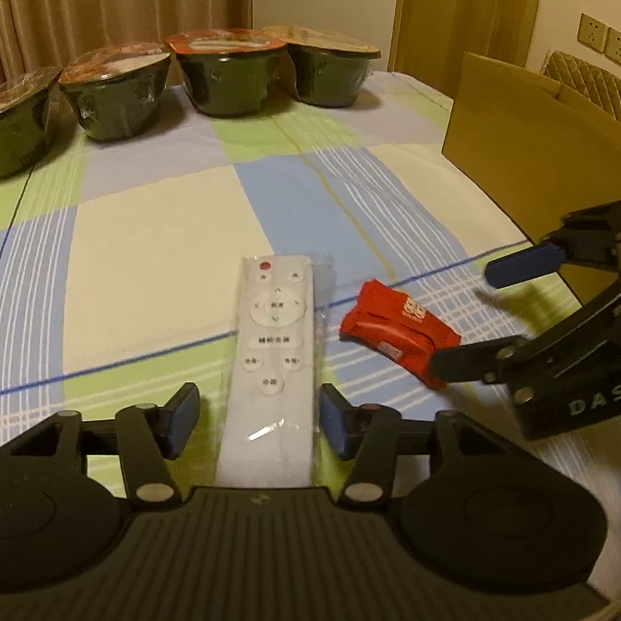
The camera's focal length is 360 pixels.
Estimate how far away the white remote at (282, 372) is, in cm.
16.1
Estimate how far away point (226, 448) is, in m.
0.136
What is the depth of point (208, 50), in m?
0.302
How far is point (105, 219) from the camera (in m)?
0.263
